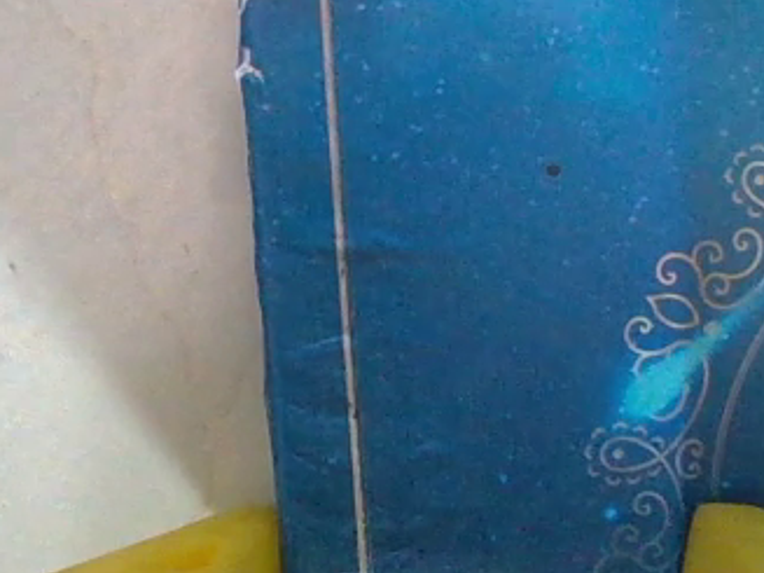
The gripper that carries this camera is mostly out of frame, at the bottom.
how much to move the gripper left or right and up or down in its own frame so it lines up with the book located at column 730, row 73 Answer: right 2.1 centimeters; up 4.7 centimeters
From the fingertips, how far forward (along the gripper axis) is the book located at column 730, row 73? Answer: around 1.2 centimeters
